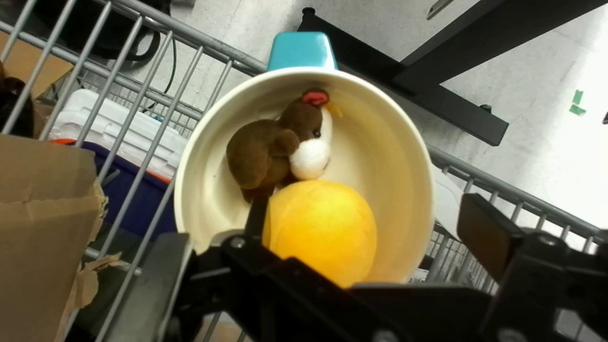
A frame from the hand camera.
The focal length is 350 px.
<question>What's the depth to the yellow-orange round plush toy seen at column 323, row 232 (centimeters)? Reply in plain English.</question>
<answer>Looking through the camera, the yellow-orange round plush toy seen at column 323, row 232 is about 16.1 centimeters away.</answer>
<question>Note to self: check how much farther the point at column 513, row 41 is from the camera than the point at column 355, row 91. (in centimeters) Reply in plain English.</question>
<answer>Depth-wise, the point at column 513, row 41 exceeds the point at column 355, row 91 by 36.0 centimeters.</answer>
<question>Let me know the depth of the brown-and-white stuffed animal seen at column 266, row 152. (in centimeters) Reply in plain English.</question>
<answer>From where the picture was taken, the brown-and-white stuffed animal seen at column 266, row 152 is about 17.5 centimeters away.</answer>
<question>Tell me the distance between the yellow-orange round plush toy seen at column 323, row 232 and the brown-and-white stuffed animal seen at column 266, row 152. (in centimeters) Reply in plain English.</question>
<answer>A string stretched from the yellow-orange round plush toy seen at column 323, row 232 to the brown-and-white stuffed animal seen at column 266, row 152 would measure 4.9 centimeters.</answer>
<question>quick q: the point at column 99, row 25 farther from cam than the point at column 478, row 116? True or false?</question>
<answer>False</answer>
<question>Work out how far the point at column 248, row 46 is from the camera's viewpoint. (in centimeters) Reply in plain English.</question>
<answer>In camera coordinates, the point at column 248, row 46 has a depth of 93.2 centimeters.</answer>
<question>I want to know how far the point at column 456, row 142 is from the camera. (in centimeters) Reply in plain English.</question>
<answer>The distance between the lens and the point at column 456, row 142 is 99.8 centimeters.</answer>
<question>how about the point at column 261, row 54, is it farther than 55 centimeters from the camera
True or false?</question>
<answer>True</answer>
